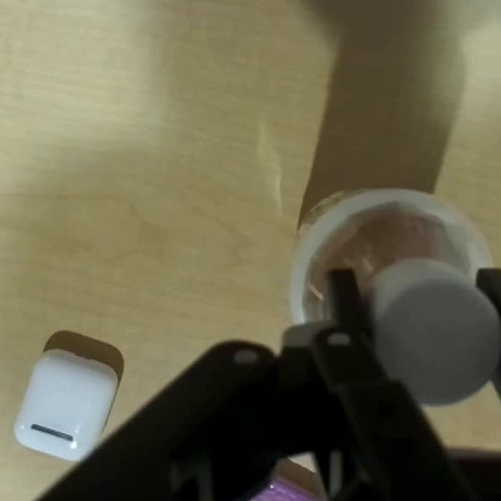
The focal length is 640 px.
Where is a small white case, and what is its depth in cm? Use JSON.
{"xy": [72, 385], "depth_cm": 32.8}
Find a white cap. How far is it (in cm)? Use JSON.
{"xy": [435, 318], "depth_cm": 14.9}
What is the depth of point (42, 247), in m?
0.343
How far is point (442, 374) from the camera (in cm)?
14.6
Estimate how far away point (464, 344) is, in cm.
14.7
